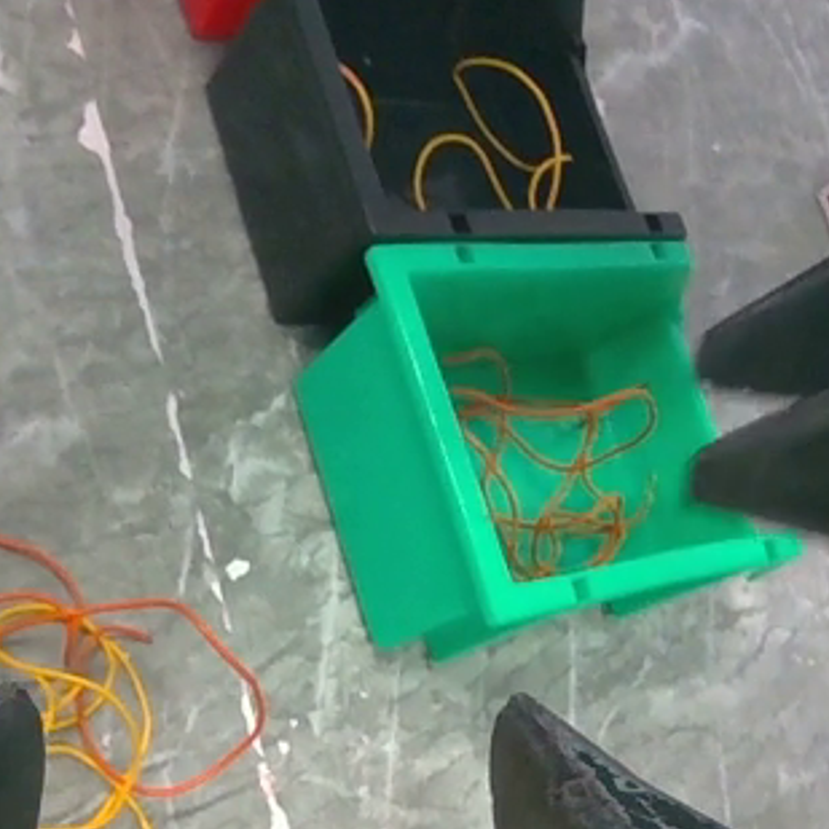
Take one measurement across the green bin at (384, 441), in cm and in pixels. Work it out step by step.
True span ≈ 12.0 cm
Opposite edges: (478, 242), (587, 607)
Span in pixels = sqrt((587 - 478)^2 + (607 - 242)^2) = 381 px
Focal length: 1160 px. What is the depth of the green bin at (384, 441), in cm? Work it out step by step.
Depth = focal length * true span / span in pixels = 1160 * 12.0 / 381 = 36.5 cm
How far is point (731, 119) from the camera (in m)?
0.595
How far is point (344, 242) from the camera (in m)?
0.361
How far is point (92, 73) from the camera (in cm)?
41.4
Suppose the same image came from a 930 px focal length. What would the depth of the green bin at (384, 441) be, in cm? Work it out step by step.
Depth = focal length * true span / span in pixels = 930 * 12.0 / 381 = 29.3 cm
